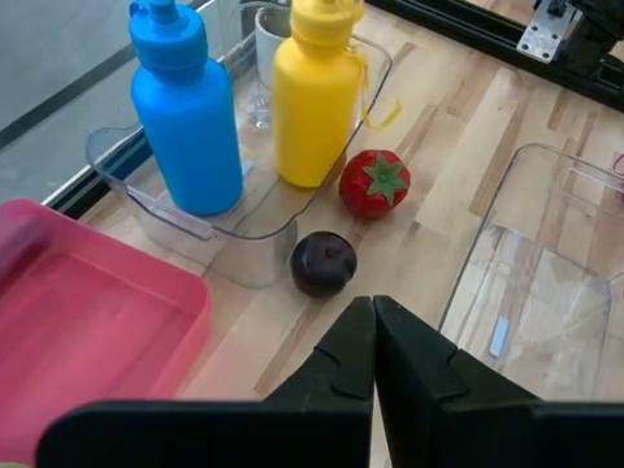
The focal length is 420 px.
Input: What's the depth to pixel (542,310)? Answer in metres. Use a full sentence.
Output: The range from the camera to pixel (542,310) is 0.387 metres.
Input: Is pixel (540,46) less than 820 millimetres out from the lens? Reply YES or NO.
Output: YES.
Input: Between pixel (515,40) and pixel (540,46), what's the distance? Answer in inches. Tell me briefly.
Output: Straight-line distance, pixel (515,40) to pixel (540,46): 1.4 inches.
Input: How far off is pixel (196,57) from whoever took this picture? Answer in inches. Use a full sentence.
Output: Pixel (196,57) appears at a camera distance of 11.4 inches.
